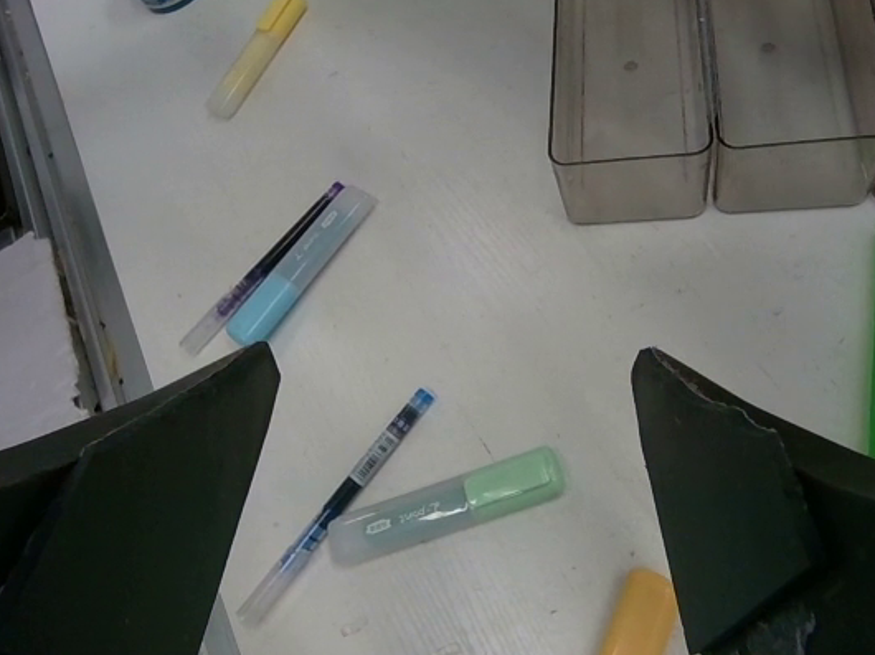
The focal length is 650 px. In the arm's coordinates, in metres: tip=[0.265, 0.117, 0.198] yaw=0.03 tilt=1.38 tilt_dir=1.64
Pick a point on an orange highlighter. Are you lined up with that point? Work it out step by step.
Orange highlighter: at (643, 619)
Where the gripper would land, going straight down: (555, 500)
Offset right in the image ≈ 0.035 m
Offset up in the image ≈ -0.051 m
Image right, in the arm's axes = (cos(yaw), sin(yaw)) = (cos(0.03), sin(0.03)) = (1.000, 0.030)
Image up, in the arm's axes = (-sin(yaw), cos(yaw)) = (-0.030, 1.000)
Move = offset right · image right + offset up · image up = 0.035 · (1.000, 0.030) + (-0.051) · (-0.030, 1.000) = (0.037, -0.050) m
Target = tip + move = (0.265, 0.117) + (0.037, -0.050) = (0.302, 0.067) m
Length of the move = √(0.037² + (-0.050)²) = 0.062 m
Lined up (within 0.02 m)? 0.062 ≥ 0.02, so no
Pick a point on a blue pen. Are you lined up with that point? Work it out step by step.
Blue pen: at (291, 563)
Where the gripper would land, going straight down: (555, 500)
Offset right in the image ≈ -0.135 m
Offset up in the image ≈ -0.026 m
Image right, in the arm's axes = (cos(yaw), sin(yaw)) = (cos(0.03), sin(0.03)) = (1.000, 0.030)
Image up, in the arm's axes = (-sin(yaw), cos(yaw)) = (-0.030, 1.000)
Move = offset right · image right + offset up · image up = -0.135 · (1.000, 0.030) + (-0.026) · (-0.030, 1.000) = (-0.134, -0.030) m
Target = tip + move = (0.265, 0.117) + (-0.134, -0.030) = (0.131, 0.087) m
Length of the move = √((-0.134)² + (-0.030)²) = 0.137 m
Lined up (within 0.02 m)? 0.137 ≥ 0.02, so no
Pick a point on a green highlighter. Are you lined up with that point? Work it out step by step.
Green highlighter: at (507, 487)
Where the gripper would land, going straight down: (555, 500)
Offset right in the image ≈ -0.021 m
Offset up in the image ≈ 0.005 m
Image right, in the arm's axes = (cos(yaw), sin(yaw)) = (cos(0.03), sin(0.03)) = (1.000, 0.030)
Image up, in the arm's axes = (-sin(yaw), cos(yaw)) = (-0.030, 1.000)
Move = offset right · image right + offset up · image up = -0.021 · (1.000, 0.030) + 0.005 · (-0.030, 1.000) = (-0.021, 0.004) m
Target = tip + move = (0.265, 0.117) + (-0.021, 0.004) = (0.244, 0.121) m
Length of the move = √((-0.021)² + 0.004²) = 0.021 m
Lined up (within 0.02 m)? 0.021 ≥ 0.02, so no
